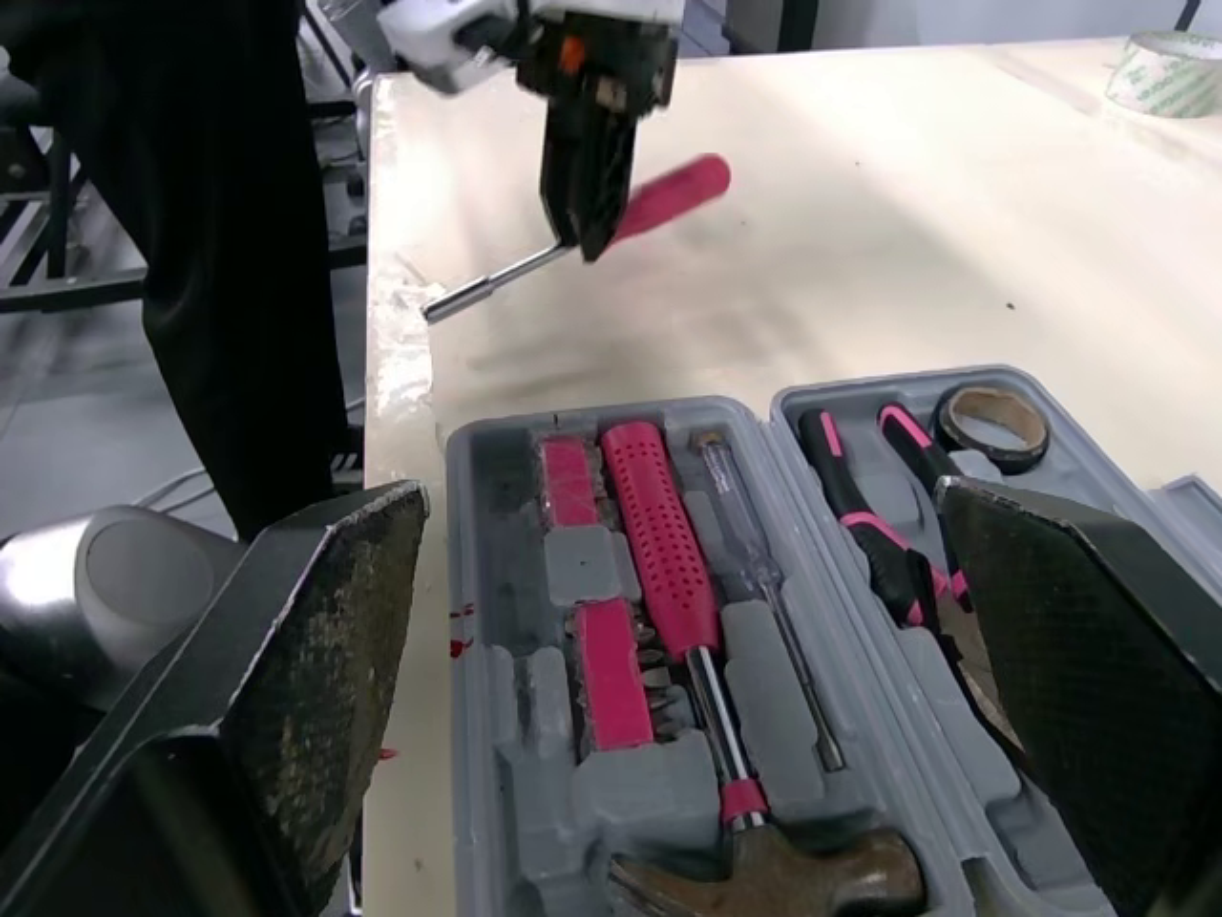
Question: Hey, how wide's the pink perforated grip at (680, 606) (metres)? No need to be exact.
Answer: Somewhere near 0.02 m.

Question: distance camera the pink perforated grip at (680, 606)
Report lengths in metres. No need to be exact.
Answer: Around 0.23 m.

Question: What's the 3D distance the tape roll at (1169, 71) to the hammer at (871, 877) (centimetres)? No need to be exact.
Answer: Close to 67 cm.

